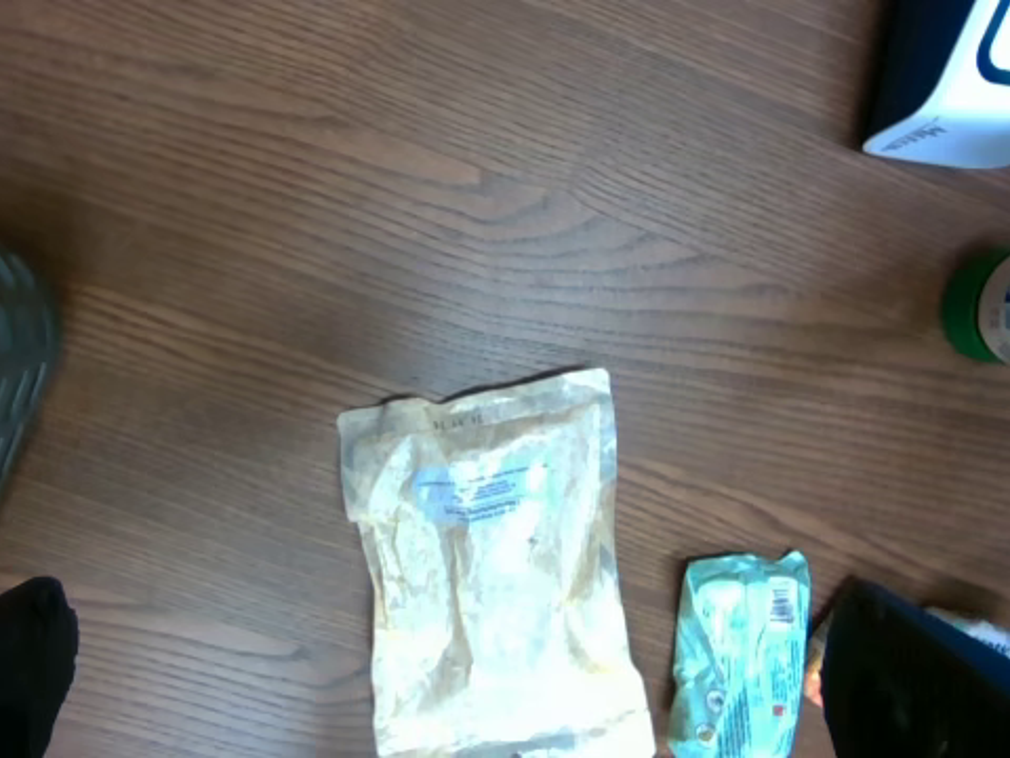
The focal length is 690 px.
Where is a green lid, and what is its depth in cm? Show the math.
Position in the image: (966, 285)
Endpoints: (968, 355), (981, 254)
Apparent span = √((981 - 968)² + (355 - 254)²) = 102 px
True span ≈ 5.7 cm
Distance from the camera = focal length · true span / apparent span = 690 · 5.7 / 102 = 38.6 cm
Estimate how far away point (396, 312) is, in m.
0.37
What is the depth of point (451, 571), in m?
0.37
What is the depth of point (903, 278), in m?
0.39
